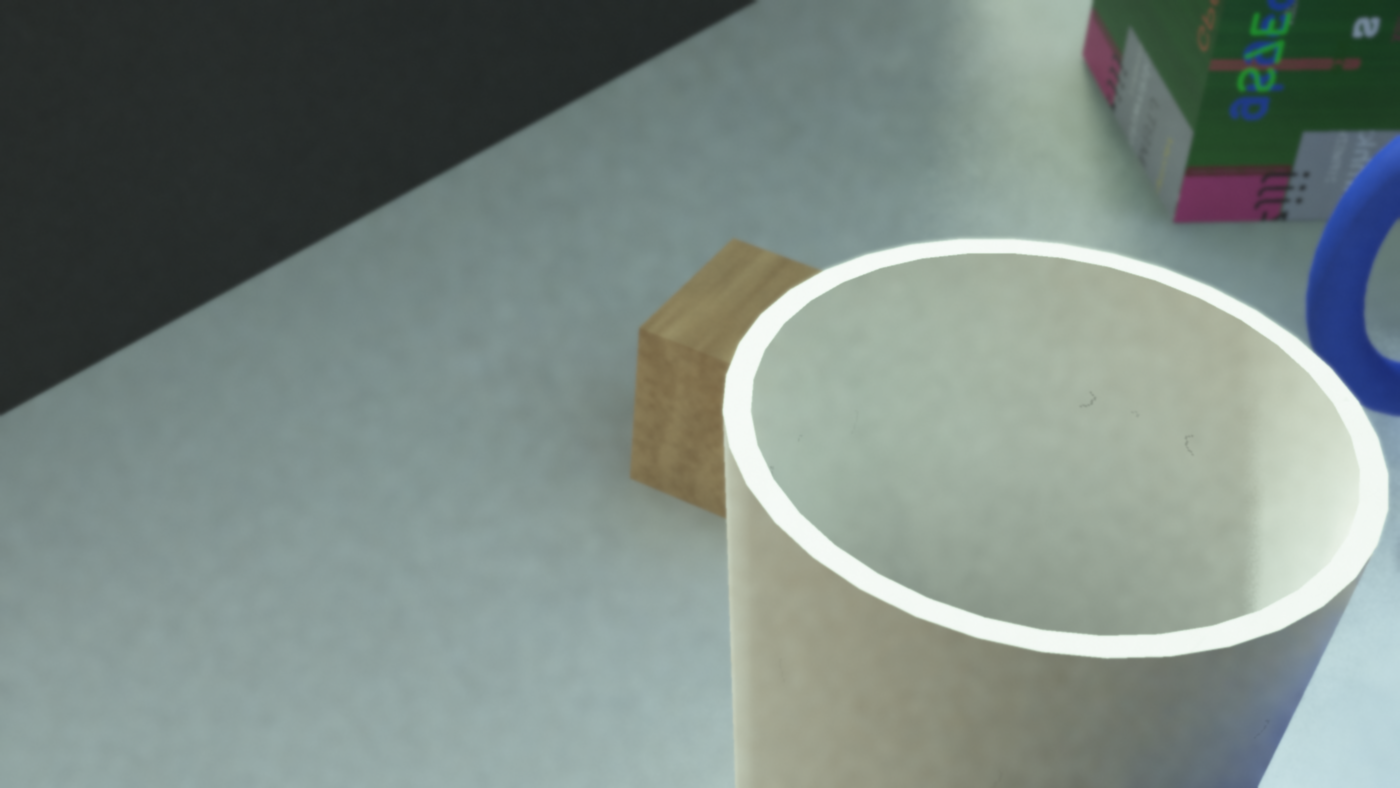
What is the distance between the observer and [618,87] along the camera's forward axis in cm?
51.5

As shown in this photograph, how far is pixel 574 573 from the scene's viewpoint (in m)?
0.382

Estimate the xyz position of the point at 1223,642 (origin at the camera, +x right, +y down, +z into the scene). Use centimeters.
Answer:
(5.1, 2.4, 21.7)

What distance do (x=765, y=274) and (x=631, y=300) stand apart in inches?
2.21

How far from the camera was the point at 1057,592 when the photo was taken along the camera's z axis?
0.963 ft

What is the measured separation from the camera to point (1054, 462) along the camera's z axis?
28.4 cm

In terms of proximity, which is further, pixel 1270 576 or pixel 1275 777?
pixel 1275 777

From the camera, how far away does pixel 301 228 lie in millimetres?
451

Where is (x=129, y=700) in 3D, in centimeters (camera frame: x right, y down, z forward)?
(-9.1, 4.9, 35.2)

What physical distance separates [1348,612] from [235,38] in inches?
8.95

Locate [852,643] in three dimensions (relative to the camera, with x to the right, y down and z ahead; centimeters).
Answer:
(1.6, 2.5, 22.6)

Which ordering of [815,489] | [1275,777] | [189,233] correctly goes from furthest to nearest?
1. [189,233]
2. [1275,777]
3. [815,489]

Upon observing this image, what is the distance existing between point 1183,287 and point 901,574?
0.182 ft

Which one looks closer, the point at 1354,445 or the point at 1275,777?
the point at 1354,445

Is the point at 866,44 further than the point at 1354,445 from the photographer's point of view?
Yes

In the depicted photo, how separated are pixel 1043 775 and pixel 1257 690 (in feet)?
0.077

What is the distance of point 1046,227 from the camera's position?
0.480m

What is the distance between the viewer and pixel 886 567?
292mm

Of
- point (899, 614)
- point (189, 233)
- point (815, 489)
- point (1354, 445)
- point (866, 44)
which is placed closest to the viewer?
point (899, 614)

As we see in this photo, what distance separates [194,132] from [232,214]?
23 mm

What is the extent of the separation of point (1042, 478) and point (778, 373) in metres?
0.047

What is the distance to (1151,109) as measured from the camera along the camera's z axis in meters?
0.494

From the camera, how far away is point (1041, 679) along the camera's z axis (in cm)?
21.7
